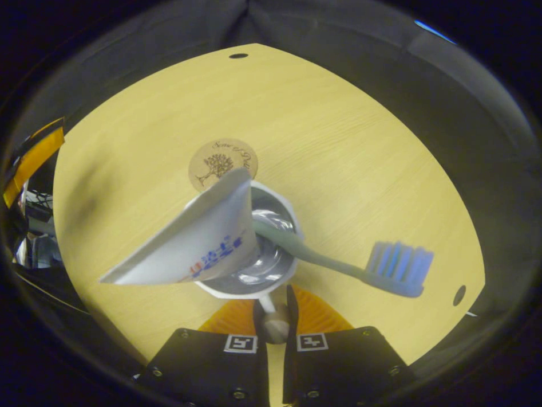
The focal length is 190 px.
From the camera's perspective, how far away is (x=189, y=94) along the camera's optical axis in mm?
274

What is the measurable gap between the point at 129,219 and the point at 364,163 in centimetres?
35.0

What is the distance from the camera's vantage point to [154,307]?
167 millimetres

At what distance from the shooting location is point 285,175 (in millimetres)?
226

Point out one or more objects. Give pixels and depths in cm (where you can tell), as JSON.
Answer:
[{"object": "white toothpaste tube", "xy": [188, 245]}, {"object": "toothbrush", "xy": [394, 267]}, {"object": "coaster", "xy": [222, 162], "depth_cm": 22.8}, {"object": "cup", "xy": [280, 202]}]

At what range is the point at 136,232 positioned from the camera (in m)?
0.196

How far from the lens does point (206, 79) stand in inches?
11.50

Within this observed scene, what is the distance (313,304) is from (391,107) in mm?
461

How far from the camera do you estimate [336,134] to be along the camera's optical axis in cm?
25.1

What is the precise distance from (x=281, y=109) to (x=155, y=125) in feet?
0.719

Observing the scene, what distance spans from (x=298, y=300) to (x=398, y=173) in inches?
10.23

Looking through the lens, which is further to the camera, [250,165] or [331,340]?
[250,165]

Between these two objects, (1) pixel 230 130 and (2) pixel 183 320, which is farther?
(1) pixel 230 130

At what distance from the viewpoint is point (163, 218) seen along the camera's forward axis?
20.4cm

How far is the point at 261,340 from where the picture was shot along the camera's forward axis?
2.52 inches

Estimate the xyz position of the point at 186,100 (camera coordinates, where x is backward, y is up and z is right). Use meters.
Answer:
(-0.268, 0.223, -0.161)

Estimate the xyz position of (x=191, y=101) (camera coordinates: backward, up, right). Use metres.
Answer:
(-0.267, 0.215, -0.148)

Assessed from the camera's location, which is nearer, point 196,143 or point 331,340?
point 331,340
